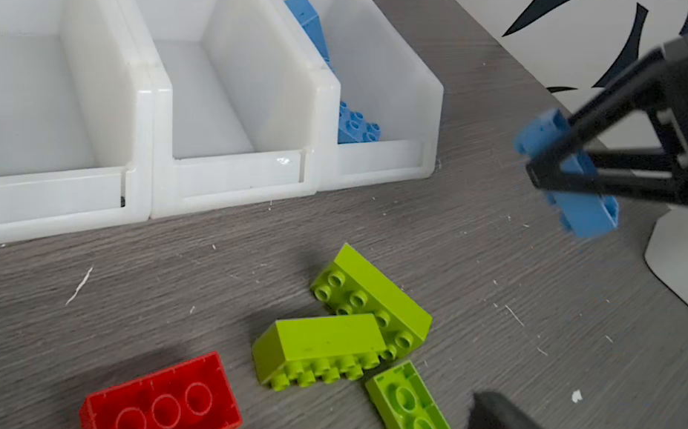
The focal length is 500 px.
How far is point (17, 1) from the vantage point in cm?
27.5

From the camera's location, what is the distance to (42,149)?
26.4 cm

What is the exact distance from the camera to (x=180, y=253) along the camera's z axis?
0.934ft

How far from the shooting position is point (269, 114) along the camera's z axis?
34.6 cm

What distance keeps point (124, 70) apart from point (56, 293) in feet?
0.367

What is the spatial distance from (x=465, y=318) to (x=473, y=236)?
0.083 metres

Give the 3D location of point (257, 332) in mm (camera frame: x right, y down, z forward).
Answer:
(-50, 61, 288)

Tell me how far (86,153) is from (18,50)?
3.66 inches

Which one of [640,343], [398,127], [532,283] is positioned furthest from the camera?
[640,343]

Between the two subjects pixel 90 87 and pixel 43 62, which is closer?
pixel 90 87

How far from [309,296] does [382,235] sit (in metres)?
0.092

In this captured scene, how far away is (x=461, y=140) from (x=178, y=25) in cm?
30.4

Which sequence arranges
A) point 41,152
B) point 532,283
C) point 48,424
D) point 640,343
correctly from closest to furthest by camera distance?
point 48,424 → point 41,152 → point 532,283 → point 640,343

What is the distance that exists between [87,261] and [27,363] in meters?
0.056

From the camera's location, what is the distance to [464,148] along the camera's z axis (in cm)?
53.6

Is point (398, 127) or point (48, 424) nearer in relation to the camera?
point (48, 424)

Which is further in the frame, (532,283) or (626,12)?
(626,12)

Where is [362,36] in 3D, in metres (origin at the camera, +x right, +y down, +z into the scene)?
(0.015, -0.146, 0.437)

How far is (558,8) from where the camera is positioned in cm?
77.4

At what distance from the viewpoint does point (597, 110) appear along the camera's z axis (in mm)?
299

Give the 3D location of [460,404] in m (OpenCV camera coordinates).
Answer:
(0.063, 0.103, 0.342)

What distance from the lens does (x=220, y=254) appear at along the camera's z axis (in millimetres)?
300

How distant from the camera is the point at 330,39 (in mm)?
462
